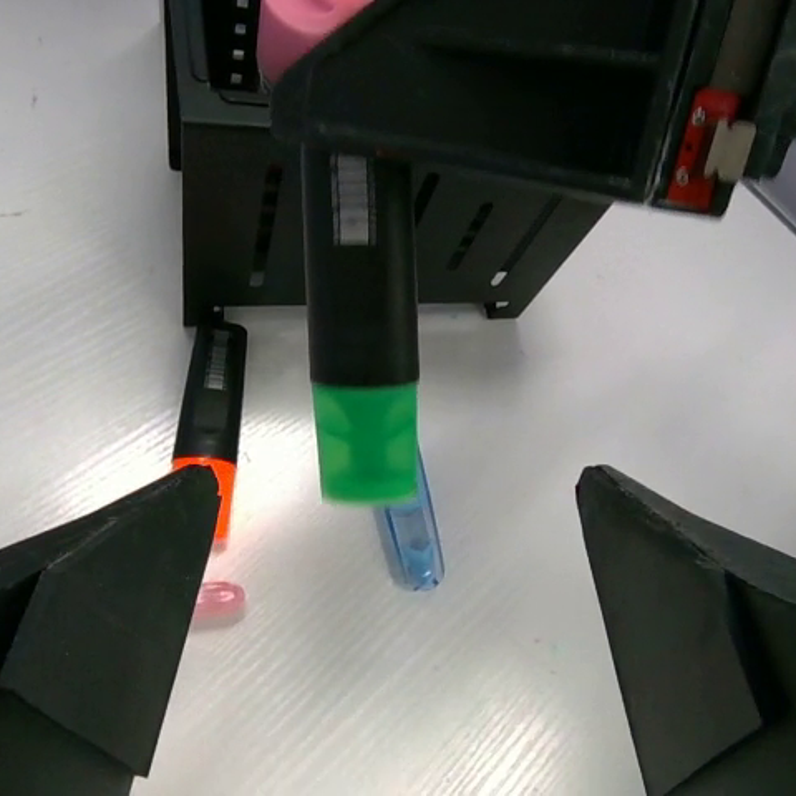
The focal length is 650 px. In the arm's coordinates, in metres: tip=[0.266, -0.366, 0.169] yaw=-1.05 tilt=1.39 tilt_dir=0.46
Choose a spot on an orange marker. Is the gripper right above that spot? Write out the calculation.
Orange marker: at (211, 410)
Where the gripper would land: (381, 497)
Gap right in the image ≈ -0.047 m
Gap up in the image ≈ 0.080 m
Image right, in the arm's axes = (cos(yaw), sin(yaw)) = (cos(-1.05), sin(-1.05)) = (0.498, -0.867)
Image up, in the arm's axes = (-sin(yaw), cos(yaw)) = (0.867, 0.498)
Move = gap right × image right + gap up × image up = -0.047 × (0.498, -0.867) + 0.080 × (0.867, 0.498) = (0.046, 0.081) m
Goal = tip + move = (0.266, -0.366) + (0.046, 0.081) = (0.312, -0.285) m
Length of the move = √(0.046² + 0.081²) = 0.093 m
Lined up (within 0.02 m)? 0.093 ≥ 0.02, so no
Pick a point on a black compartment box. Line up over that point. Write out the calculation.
Black compartment box: at (495, 239)
Where the gripper would land: (381, 497)
Gap right in the image ≈ 0.069 m
Gap up in the image ≈ 0.158 m
Image right, in the arm's axes = (cos(yaw), sin(yaw)) = (cos(-1.05), sin(-1.05)) = (0.498, -0.867)
Image up, in the arm's axes = (-sin(yaw), cos(yaw)) = (0.867, 0.498)
Move = gap right × image right + gap up × image up = 0.069 × (0.498, -0.867) + 0.158 × (0.867, 0.498) = (0.171, 0.019) m
Goal = tip + move = (0.266, -0.366) + (0.171, 0.019) = (0.437, -0.347) m
Length of the move = √(0.171² + 0.019²) = 0.172 m
Lined up before the move (within 0.02 m)? 0.172 ≥ 0.02, so no
